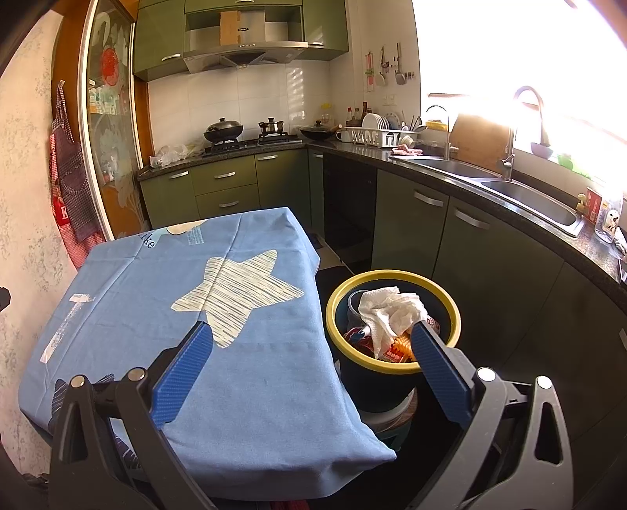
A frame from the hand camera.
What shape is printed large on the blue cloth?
A large cream star with sketchy lines across it is printed on the cloth.
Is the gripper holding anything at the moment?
No, its jaws are open and nothing is held between them.
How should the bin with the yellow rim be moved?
Keep it upright and move it slowly so the rubbish inside doesn't spill out.
What distance separates the crumpled white paper towel at 392,310 from the camera, in metres?
About 0.374 metres.
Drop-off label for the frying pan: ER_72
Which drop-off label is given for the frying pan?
The frying pan's drop-off label is ER_72.
